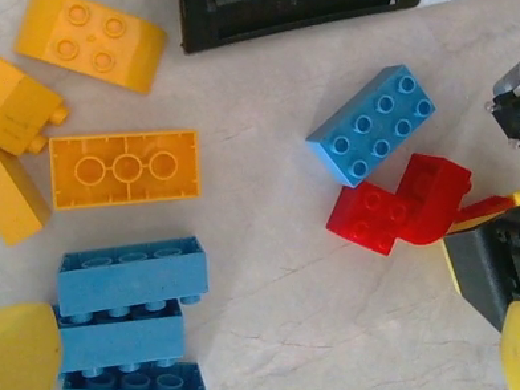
To keep the blue studded plastic brick near (x=385, y=112) in the shot while discarding one half, left or right, which half goes?
=> left
Would the blue studded plastic brick near (x=385, y=112) be in the half of this photo touching the neighbouring image if the neighbour went on the right?
=> yes
